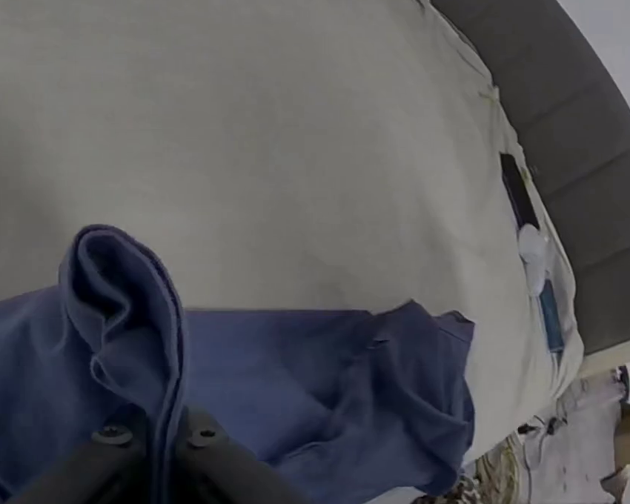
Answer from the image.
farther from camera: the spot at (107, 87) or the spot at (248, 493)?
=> the spot at (107, 87)
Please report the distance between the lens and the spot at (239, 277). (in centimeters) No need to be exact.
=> 30 centimeters
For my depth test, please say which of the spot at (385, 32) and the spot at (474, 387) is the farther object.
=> the spot at (385, 32)
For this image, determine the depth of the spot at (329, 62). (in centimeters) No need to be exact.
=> 50 centimeters
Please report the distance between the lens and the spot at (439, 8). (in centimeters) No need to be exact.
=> 103 centimeters
